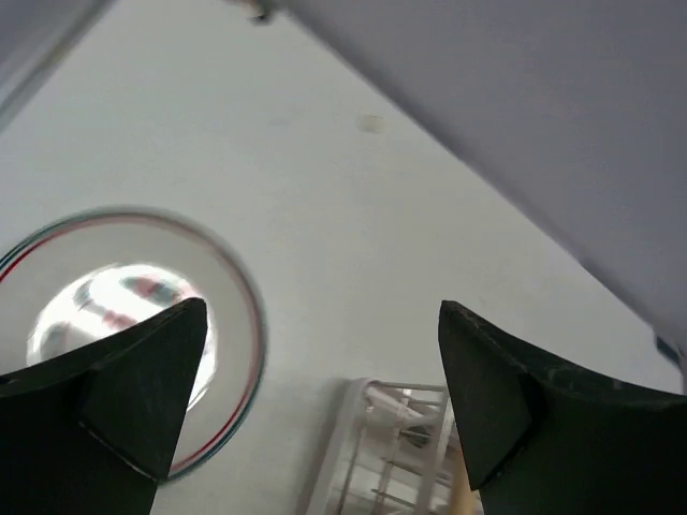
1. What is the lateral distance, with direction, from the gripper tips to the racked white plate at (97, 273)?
16.2 cm left
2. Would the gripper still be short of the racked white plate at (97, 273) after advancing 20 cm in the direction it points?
No
